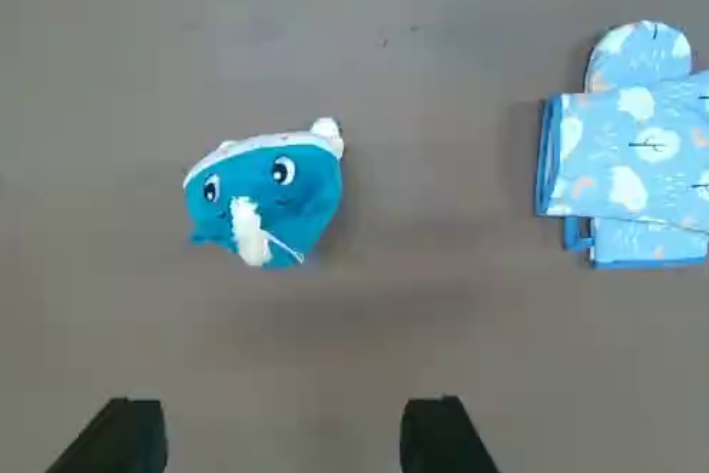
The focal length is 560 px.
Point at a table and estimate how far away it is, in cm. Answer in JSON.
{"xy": [33, 59], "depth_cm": 59.4}
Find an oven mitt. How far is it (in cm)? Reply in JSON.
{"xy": [656, 145], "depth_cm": 56.8}
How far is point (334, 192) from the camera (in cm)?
47.8
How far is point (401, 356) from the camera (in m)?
0.664
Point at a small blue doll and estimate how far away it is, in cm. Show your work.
Position in the image: (265, 197)
Opposite edges: (190, 221), (342, 183)
Size in the image = √((342 − 190)² + (221 − 183)²) = 157 px
Physical size ≈ 13.3 cm
Distance = focal length × physical size ÷ size in the image = 560 × 13.3 ÷ 157 = 47.4 cm
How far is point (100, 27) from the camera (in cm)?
58.6
